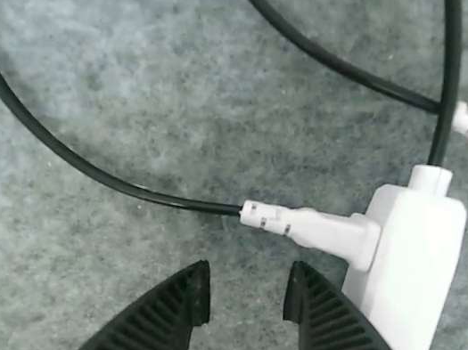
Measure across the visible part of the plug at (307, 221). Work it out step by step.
True size ≈ 3.7 cm
Opposite edges: (256, 201), (375, 248)
Size in pixels = √((375 − 256)² + (248 − 201)²) = 128 px
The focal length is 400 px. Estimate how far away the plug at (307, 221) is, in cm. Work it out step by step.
Depth = focal length × true size / size in pixels = 400 × 3.7 / 128 = 11.6 cm
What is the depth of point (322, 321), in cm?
10.0
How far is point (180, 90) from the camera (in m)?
0.12
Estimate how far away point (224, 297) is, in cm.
13.9
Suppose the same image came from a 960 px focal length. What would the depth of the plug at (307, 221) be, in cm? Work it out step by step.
Depth = focal length × true size / size in pixels = 960 × 3.7 / 128 = 27.8 cm
